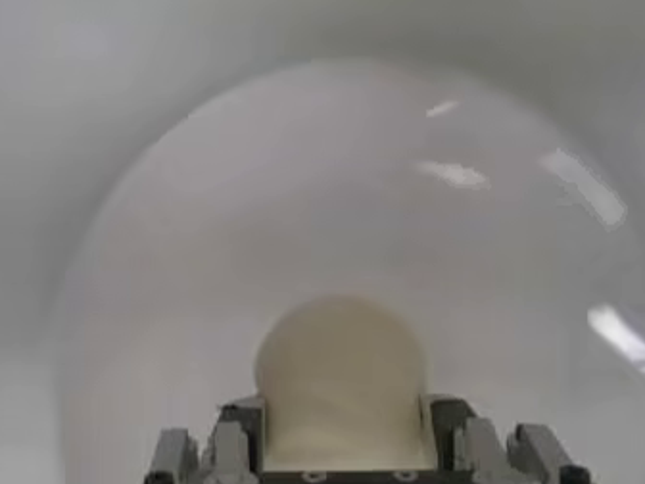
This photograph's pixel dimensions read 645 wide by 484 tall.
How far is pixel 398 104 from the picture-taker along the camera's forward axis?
13.25 inches

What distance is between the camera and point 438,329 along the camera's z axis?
34.6 centimetres

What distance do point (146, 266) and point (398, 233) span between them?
0.132 metres

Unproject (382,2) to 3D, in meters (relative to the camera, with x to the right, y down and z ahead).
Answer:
(0.033, -0.129, 0.348)

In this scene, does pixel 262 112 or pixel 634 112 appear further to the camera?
pixel 634 112

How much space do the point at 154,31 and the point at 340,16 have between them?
0.098 m

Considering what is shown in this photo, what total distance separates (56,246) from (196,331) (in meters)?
0.081

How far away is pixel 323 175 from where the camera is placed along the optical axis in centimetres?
33.3

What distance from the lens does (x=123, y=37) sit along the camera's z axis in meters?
0.323

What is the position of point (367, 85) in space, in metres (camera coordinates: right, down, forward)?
(0.023, -0.080, 0.332)

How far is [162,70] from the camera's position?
326 mm

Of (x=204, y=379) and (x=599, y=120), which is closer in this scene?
(x=204, y=379)

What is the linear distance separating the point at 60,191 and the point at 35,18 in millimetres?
86

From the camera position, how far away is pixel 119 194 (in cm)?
31.3

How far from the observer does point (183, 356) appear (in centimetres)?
32.2

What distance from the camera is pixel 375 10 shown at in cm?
34.7

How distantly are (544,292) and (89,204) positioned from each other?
0.816 feet

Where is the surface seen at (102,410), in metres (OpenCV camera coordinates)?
(-0.110, 0.084, 0.315)

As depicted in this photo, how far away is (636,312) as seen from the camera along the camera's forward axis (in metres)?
0.369

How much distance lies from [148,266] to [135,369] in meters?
0.053

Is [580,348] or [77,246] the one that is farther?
[580,348]
